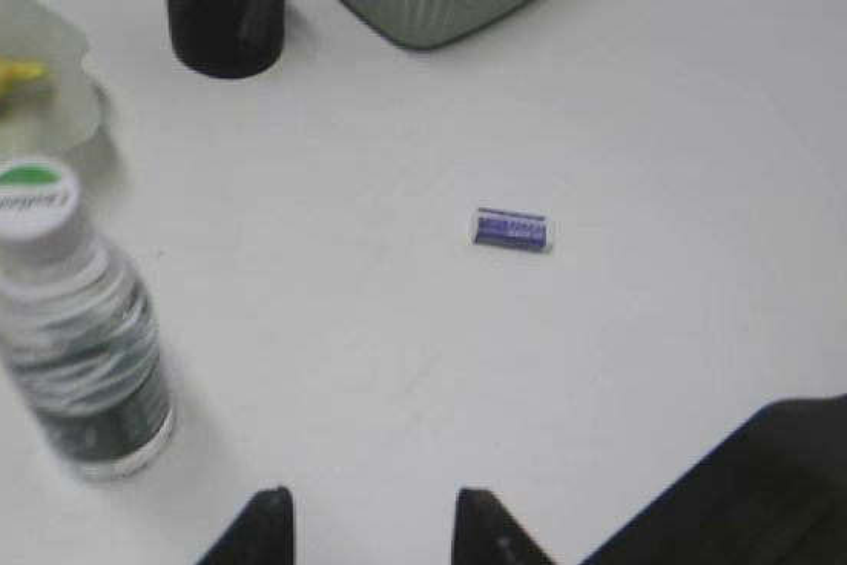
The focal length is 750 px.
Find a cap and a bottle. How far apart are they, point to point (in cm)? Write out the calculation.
Cap: at (29, 215), depth ≈ 22.9 cm
Bottle: at (71, 315), depth ≈ 24.8 cm
Gap in the image plane ≈ 3.0 cm
Depth gap = 24.8 − 22.9 = 1.9 cm
Straight-line distance = √(gap in the image plane² + depth gap²) = √(3.0² + 1.9²) = 3.6 cm
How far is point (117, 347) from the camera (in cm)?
26.5
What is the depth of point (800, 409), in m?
0.424
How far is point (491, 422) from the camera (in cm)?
39.9
